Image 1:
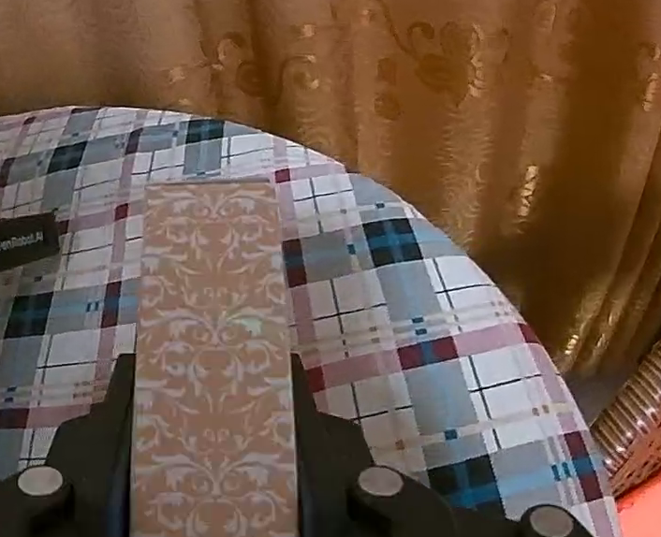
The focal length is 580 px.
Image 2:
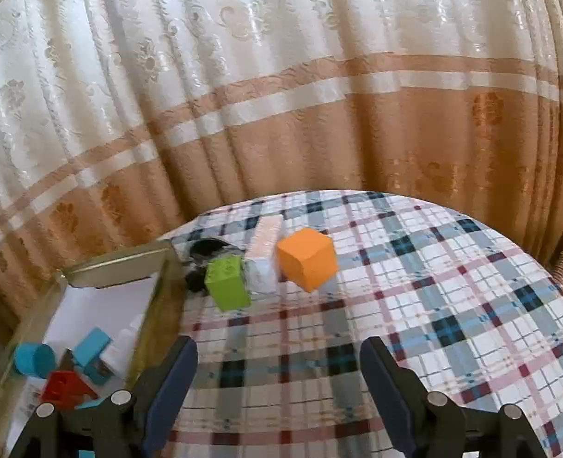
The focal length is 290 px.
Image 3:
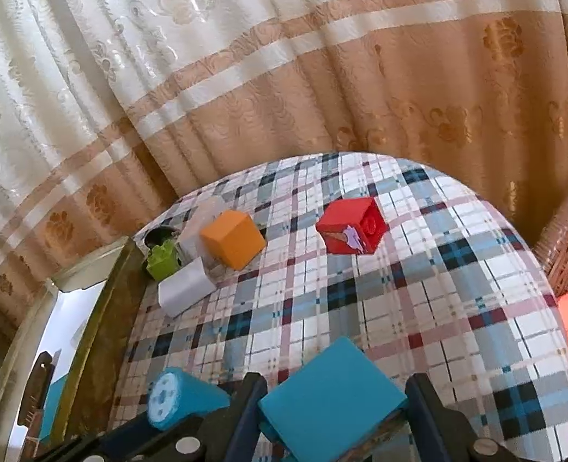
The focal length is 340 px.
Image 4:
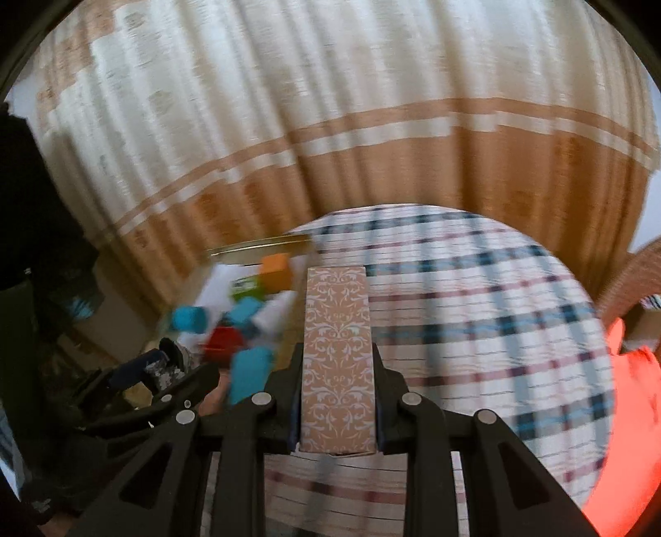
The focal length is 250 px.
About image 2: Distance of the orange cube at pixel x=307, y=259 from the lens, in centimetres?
23.2 centimeters.
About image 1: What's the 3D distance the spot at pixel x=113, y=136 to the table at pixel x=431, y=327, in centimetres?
21.2 centimeters.
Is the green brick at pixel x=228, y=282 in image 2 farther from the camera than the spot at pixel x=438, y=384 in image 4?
Yes.
